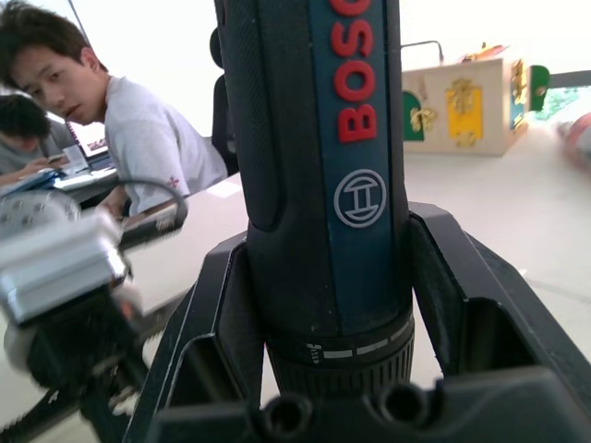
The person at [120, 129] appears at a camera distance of 84.1 cm.
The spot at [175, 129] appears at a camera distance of 90.3 cm.
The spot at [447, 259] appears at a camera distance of 6.5 cm.
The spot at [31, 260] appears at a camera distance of 12.1 cm.
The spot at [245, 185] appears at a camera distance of 7.7 cm.
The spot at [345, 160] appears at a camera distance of 6.6 cm.
